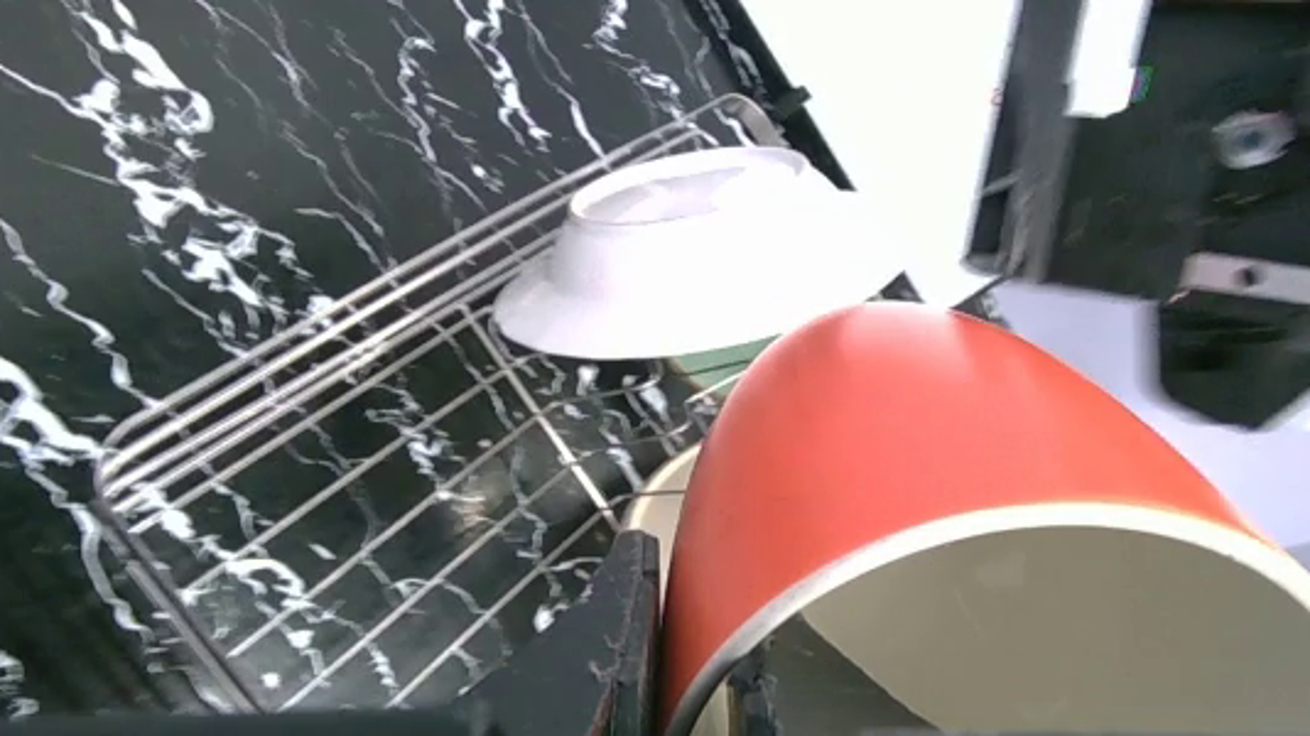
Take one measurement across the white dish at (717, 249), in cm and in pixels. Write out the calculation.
Actual size ≈ 18.4 cm
Edges: (512, 282), (885, 220)
Size in the image = √((885 - 512)² + (282 - 220)²) = 378 px
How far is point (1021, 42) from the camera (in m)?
0.254
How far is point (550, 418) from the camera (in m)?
0.532
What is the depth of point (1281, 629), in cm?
10.8
